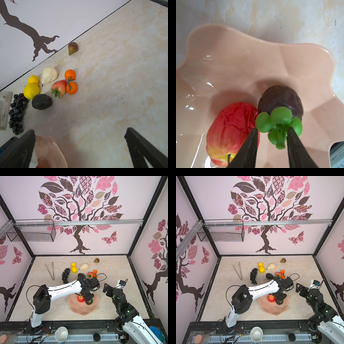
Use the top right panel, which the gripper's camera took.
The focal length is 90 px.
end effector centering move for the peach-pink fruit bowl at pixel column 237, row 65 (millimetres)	40 left and 51 up
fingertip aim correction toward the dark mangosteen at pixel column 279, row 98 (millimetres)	10 right and 24 up
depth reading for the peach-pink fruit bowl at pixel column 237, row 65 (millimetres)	114
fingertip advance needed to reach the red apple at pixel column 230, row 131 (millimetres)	10
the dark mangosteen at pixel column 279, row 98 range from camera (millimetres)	104
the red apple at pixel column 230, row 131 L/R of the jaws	left
